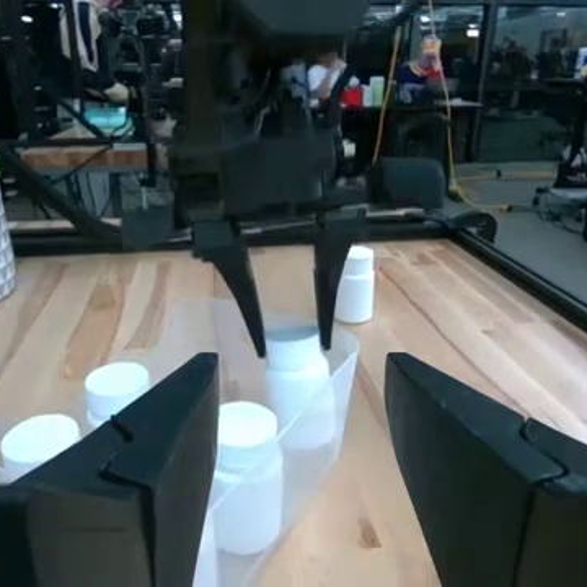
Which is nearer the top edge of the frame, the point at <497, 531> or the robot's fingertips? the robot's fingertips
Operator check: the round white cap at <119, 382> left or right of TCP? left
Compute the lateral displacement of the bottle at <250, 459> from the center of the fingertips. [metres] left by 0.017 m
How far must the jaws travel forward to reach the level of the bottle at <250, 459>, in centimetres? 11.0 cm
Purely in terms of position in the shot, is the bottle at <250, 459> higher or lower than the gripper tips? lower
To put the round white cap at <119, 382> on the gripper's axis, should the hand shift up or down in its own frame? down
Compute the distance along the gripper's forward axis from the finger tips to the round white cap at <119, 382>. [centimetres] 16.3 cm
